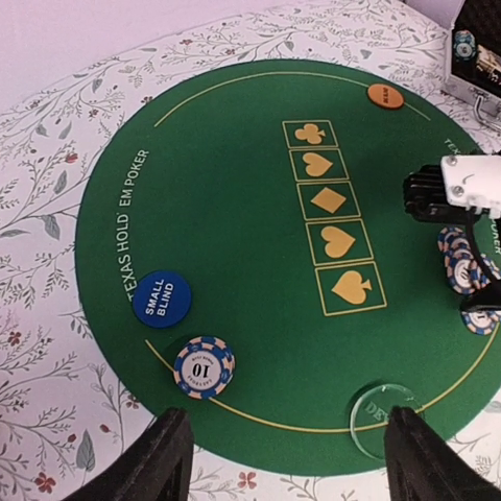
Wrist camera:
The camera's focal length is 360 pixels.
After rotating the image 360 degrees, is the orange button near <386, 95> on the right or left of the blue button near <161, 296>?
right
Pulled directly away from the camera, would the orange button near <386, 95> lead the way ahead of the blue button near <161, 296>?
yes
To push the blue button near <161, 296> closer to the orange button near <386, 95>, which way in the camera image should the gripper shove it, right or left?
right
Reading the picture downward from its upper edge, which comes last, the blue button near <161, 296> or the orange button near <386, 95>?
the blue button
A list sorted from nearest to farthest from the camera puts the blue button near <161, 296> before the orange button near <386, 95>. Is that order wrong or correct?
correct
If the gripper ignored the item closer to the image's top edge, which of the orange button near <386, 95> or the blue button near <161, 296> would it pick?
the blue button
